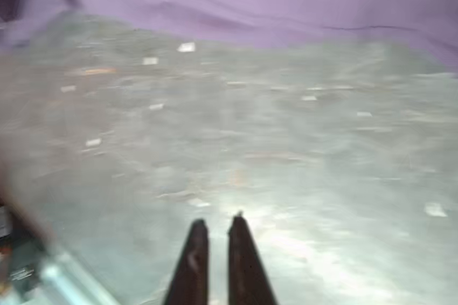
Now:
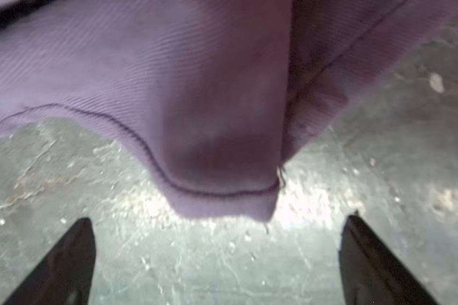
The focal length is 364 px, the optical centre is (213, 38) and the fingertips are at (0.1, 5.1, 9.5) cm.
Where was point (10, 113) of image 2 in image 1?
[384, 24]
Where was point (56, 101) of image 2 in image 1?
[421, 28]
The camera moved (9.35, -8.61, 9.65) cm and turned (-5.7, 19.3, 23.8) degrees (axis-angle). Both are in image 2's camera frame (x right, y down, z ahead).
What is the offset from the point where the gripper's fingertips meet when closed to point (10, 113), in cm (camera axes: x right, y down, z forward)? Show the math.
Match in image 1: (384, 24)
Lens distortion: small
Without the rotation = (384, 24) rotated by (5.7, -19.3, -23.8) degrees = (230, -48)
Parallax in x = 230 - 10 = 220 px
Pixels from centre = 230 - 213 = 17 px
Depth = (focal length * move right - pixels from centre * move ahead) / parallax = (364 * 9.35 - 17 * 9.65) / 220 = (3403.4 - 164.05) / 220 = 3239.35 / 220 = 14.7 cm
Right of the camera = (x - centre x) * depth / focal length = (10 - 213) * 14.7 / 364 = -8.2 cm
Down from the camera = (y - centre y) * depth / focal length = (113 - 38) * 14.7 / 364 = 3.0 cm
Offset = (right, down, depth) - fingertips = (-8.2, 3.0, 14.7) - (0.1, 5.1, 9.5) = (-8.3, -2.1, 5.2) cm
Is that point where the fingertips would close? no
